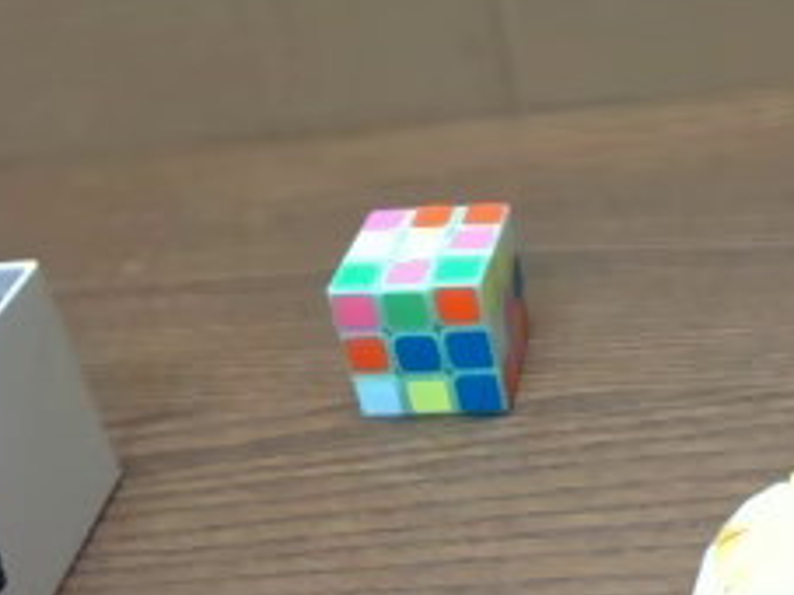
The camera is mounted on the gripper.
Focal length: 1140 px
<question>0.2 metres wide hole, the colour-tiled puzzle cube seen at (424, 295) pass or not
a) No
b) Yes</question>
<answer>b</answer>
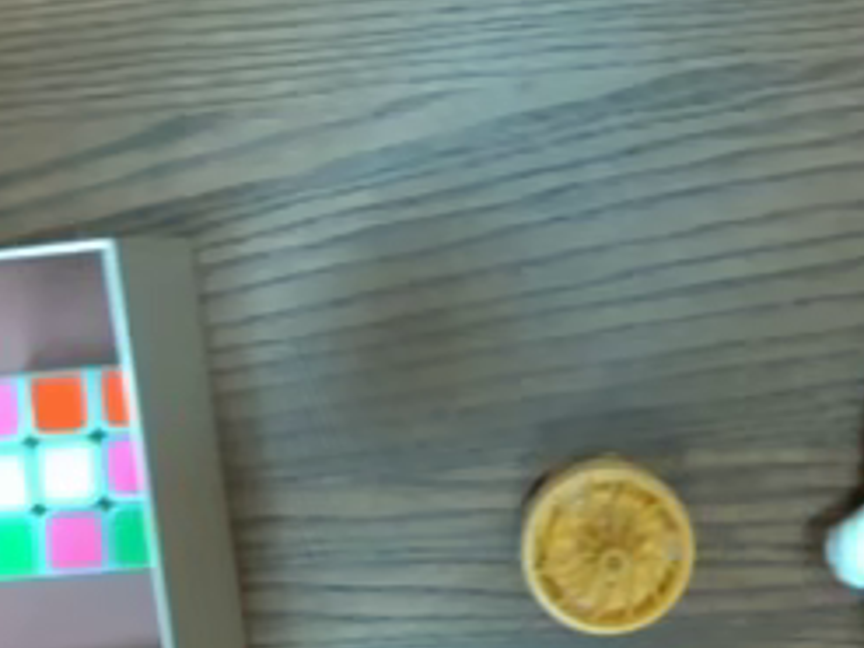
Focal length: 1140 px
<question>0.041 metres wide hole, the yellow disc seen at (606, 551) pass or not
a) No
b) Yes</question>
<answer>a</answer>
